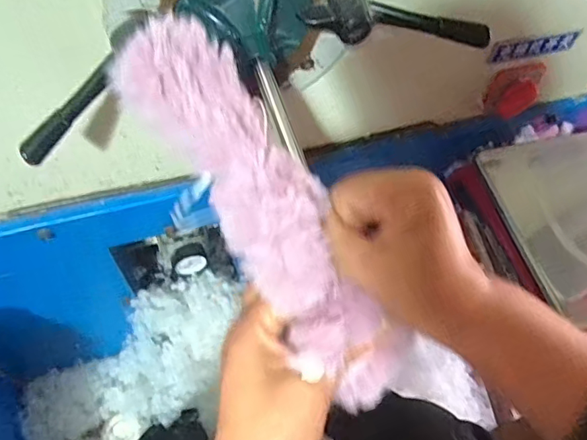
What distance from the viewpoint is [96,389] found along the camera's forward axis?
824mm

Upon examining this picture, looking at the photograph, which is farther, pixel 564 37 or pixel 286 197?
pixel 564 37

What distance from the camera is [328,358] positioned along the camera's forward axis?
25.5 centimetres

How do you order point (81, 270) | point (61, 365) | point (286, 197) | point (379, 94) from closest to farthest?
point (286, 197) → point (379, 94) → point (81, 270) → point (61, 365)

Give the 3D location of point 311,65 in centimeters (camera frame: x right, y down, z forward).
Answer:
(1.6, -13.7, 44.9)

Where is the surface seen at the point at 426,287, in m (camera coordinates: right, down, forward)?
(0.070, 0.036, 0.269)

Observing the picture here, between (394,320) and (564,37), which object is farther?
(564,37)

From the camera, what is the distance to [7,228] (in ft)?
1.679

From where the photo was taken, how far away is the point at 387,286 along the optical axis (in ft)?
0.877

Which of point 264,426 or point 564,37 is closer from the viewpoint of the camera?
point 264,426

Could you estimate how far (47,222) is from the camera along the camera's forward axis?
0.511 meters

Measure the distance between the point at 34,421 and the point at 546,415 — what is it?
2.739ft

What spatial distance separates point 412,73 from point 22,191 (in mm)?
408

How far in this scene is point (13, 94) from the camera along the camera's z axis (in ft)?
1.331

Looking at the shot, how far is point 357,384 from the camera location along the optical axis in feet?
0.939

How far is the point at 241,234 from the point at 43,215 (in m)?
0.340

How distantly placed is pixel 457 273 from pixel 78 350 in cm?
70.2

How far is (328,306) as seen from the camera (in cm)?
26.4

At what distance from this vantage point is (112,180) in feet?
1.670

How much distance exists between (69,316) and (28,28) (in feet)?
1.538

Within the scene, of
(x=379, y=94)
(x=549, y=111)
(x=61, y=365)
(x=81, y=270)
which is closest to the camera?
(x=379, y=94)

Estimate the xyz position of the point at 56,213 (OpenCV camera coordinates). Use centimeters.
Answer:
(-24.1, -0.7, 51.6)

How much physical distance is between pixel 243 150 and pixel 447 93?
1.242 ft
